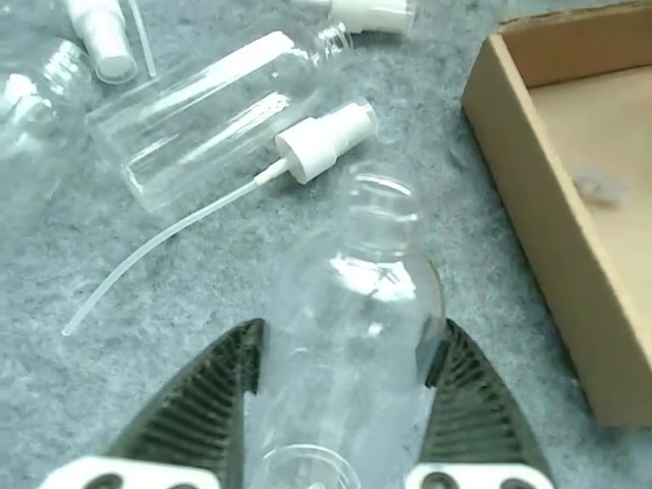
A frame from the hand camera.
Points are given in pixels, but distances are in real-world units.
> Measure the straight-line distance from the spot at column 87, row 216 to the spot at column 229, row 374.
0.128 meters.
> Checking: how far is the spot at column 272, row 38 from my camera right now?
0.185 meters.
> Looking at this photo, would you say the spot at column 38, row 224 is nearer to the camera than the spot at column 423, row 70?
Yes.
